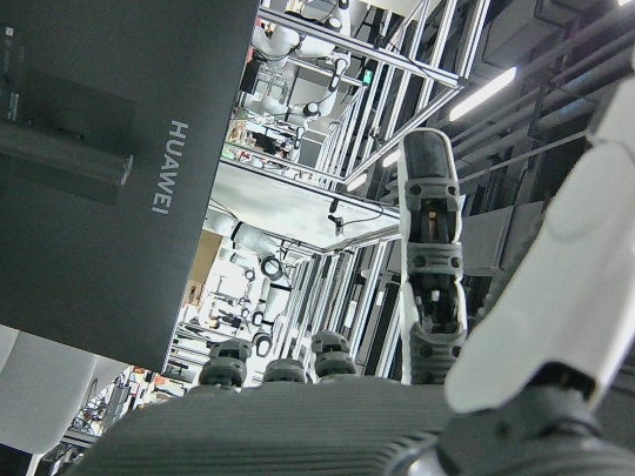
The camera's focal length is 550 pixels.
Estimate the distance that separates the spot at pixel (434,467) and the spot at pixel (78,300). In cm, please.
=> About 66.2 centimeters.
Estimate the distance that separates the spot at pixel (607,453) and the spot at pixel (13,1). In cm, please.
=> About 66.6 centimeters.
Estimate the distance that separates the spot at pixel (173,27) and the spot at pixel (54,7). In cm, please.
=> About 12.6 centimeters.
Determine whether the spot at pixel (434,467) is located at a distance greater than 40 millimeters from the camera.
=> Yes.
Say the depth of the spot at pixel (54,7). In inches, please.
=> About 22.1 inches.
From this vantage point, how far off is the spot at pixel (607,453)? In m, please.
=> About 0.069 meters.
